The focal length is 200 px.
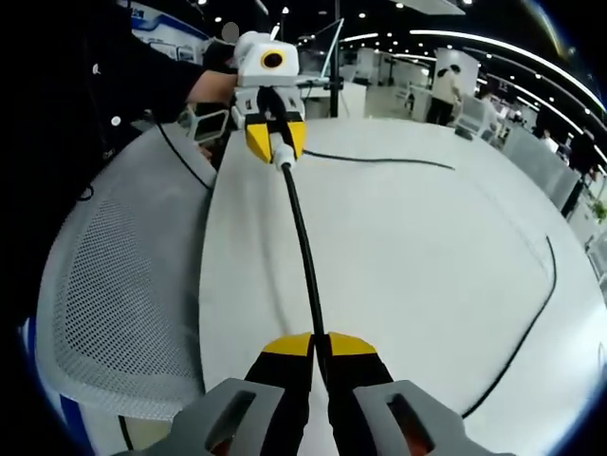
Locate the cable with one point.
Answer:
[303,247]

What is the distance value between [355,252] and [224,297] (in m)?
0.160

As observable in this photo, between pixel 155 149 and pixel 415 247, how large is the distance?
0.410 meters

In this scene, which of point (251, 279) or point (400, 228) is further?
point (400, 228)

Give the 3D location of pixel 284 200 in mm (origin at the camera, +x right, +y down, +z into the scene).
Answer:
(-42, -53, 305)

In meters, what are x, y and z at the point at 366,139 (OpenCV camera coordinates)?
(0.150, -0.261, 0.486)

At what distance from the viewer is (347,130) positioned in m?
0.530

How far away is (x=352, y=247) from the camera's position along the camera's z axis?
0.790 feet

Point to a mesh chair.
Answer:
(115, 286)

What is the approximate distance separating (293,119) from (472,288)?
30.3 centimetres

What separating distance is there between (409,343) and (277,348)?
0.475 ft

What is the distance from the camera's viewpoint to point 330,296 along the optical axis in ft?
0.651

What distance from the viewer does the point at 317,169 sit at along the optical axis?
1.211ft

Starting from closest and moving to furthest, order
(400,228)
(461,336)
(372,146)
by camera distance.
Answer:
(461,336)
(400,228)
(372,146)

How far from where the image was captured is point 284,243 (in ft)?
0.811

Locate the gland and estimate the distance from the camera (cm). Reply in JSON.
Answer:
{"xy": [283, 157], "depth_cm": 17.6}

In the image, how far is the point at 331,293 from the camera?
0.201 metres

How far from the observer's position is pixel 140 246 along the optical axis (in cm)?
16.6

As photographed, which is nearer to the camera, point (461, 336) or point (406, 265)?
point (461, 336)

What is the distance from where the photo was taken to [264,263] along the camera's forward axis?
22.8cm
